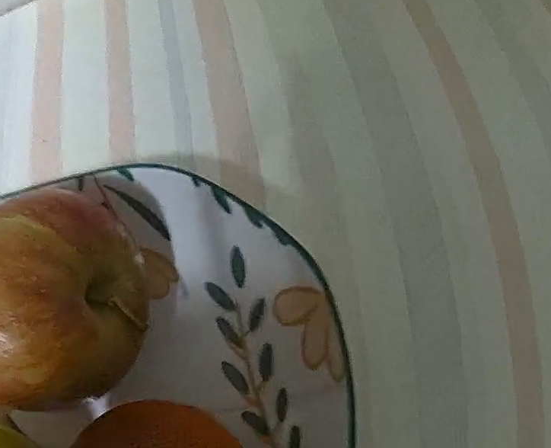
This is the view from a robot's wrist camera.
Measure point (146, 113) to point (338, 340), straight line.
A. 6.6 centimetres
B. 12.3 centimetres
B
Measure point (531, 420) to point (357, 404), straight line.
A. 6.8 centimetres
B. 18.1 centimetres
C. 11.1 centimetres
A
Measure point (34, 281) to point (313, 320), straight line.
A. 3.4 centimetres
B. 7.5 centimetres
B
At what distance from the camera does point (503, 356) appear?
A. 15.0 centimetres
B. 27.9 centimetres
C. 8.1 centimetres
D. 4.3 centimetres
A
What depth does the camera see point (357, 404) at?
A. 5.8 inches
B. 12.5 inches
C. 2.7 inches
A
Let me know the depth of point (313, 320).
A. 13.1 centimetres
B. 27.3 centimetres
A
